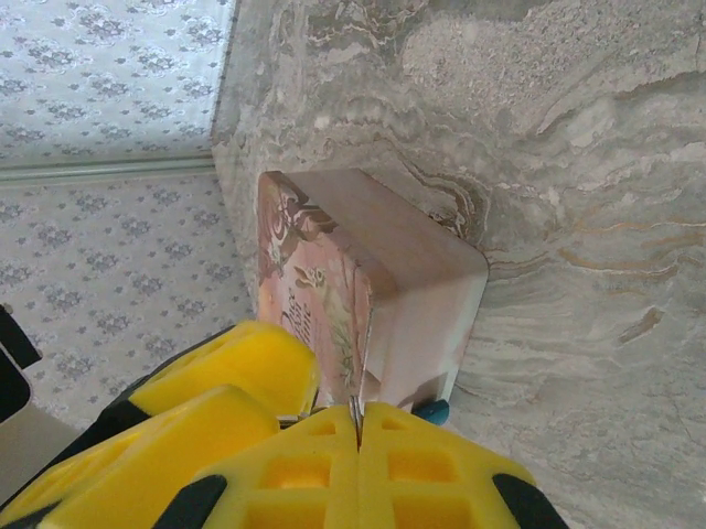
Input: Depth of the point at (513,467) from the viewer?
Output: 2.6in
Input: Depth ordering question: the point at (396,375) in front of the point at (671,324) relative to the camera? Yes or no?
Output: no
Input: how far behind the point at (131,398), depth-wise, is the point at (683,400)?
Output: 1.9in
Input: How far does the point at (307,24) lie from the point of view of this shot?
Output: 16.1in
